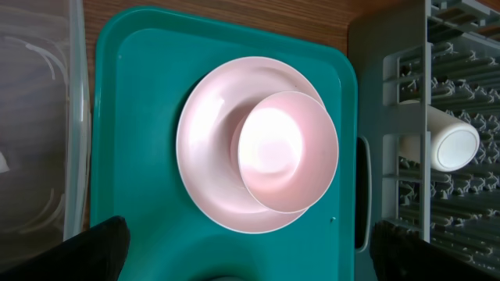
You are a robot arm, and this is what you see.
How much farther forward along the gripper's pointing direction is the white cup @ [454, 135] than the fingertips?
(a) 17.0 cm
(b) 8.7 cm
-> a
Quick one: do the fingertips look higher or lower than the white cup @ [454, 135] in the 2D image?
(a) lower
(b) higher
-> a
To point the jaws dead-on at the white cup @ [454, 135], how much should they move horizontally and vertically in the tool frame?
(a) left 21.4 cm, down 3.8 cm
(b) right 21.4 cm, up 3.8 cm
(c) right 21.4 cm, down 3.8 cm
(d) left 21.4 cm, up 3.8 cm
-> c
